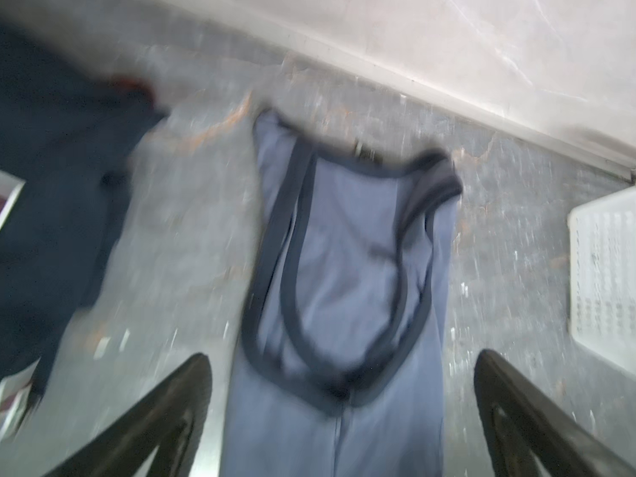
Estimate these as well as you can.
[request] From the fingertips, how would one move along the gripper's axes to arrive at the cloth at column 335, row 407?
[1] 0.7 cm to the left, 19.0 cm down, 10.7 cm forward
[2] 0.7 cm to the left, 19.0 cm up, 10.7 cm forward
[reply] 1
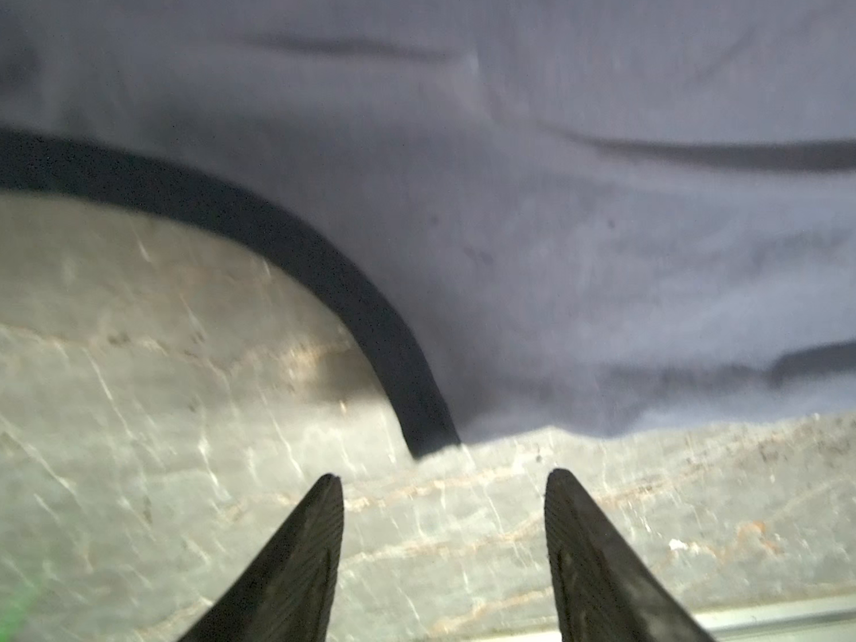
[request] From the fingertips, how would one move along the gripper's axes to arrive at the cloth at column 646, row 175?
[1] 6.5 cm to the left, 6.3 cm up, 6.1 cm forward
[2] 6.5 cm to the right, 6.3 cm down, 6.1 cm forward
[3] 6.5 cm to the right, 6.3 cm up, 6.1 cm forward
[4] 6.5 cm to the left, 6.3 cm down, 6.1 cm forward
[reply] 3
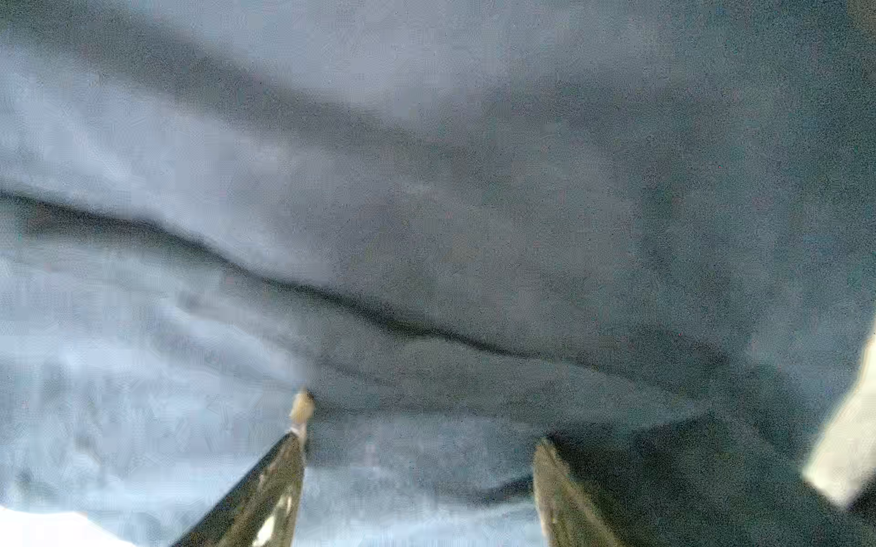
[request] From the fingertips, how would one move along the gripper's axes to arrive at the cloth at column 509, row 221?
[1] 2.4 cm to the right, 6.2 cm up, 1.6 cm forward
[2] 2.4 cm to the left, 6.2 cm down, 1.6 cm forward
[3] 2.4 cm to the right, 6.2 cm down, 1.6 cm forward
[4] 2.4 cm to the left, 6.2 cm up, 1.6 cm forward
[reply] 1
